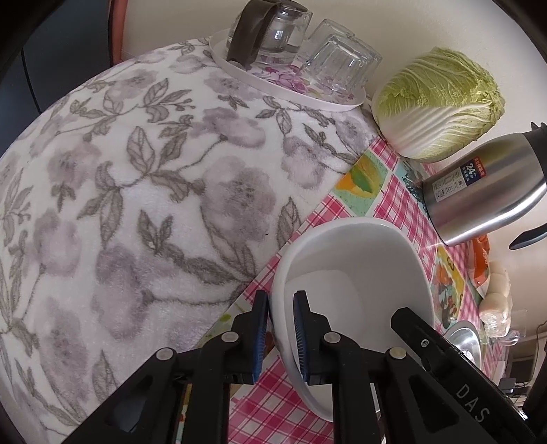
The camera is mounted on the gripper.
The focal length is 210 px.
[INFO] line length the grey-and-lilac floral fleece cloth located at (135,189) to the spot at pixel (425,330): 220 mm
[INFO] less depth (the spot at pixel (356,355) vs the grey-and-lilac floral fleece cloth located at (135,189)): The spot at pixel (356,355)
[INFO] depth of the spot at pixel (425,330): 93 mm
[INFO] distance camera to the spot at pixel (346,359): 58 mm
